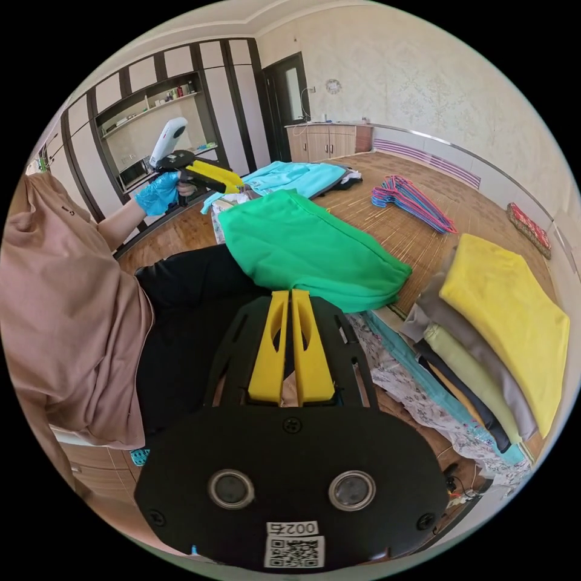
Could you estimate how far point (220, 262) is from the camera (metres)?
about 0.363 m
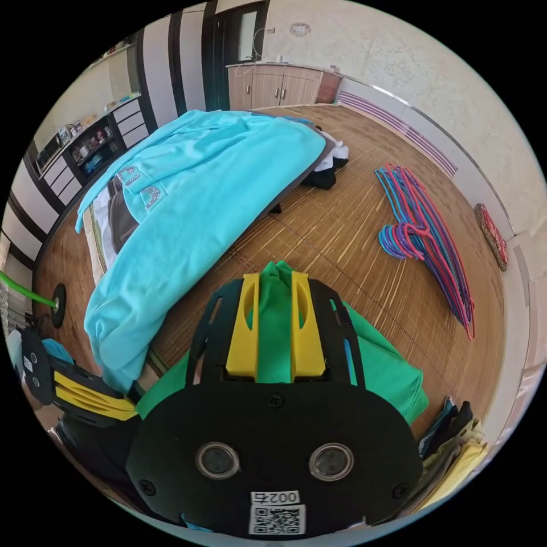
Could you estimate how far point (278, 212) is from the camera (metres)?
about 0.247 m
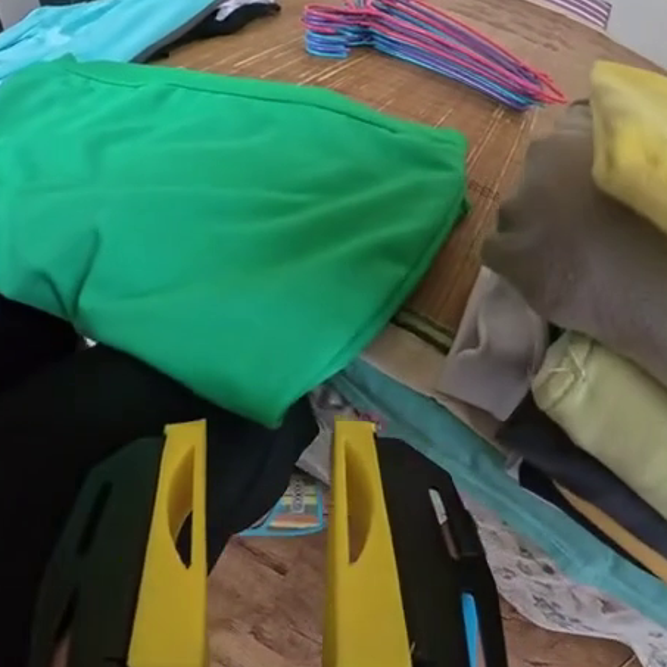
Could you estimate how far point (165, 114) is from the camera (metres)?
about 0.314 m
